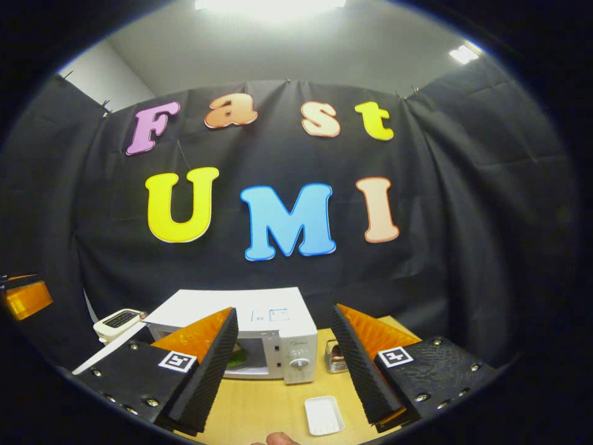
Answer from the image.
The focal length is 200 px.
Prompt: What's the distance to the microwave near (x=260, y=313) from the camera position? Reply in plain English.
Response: Measured from the camera, the microwave near (x=260, y=313) is 17.5 inches away.

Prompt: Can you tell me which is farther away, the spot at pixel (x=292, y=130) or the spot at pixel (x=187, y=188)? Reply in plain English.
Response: From the camera's viewpoint, the farther of the spot at pixel (x=292, y=130) and the spot at pixel (x=187, y=188) is the spot at pixel (x=292, y=130).

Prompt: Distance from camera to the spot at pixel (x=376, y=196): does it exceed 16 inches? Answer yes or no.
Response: yes

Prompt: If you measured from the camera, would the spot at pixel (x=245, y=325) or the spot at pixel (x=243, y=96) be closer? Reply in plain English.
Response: Of the spot at pixel (x=245, y=325) and the spot at pixel (x=243, y=96), the shallower in depth is the spot at pixel (x=245, y=325).

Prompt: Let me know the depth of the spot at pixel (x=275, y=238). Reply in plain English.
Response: The spot at pixel (x=275, y=238) lies at roughly 29.1 inches from the camera.

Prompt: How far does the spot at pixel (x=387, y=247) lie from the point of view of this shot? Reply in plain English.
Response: In camera coordinates, the spot at pixel (x=387, y=247) has a depth of 32.0 inches.

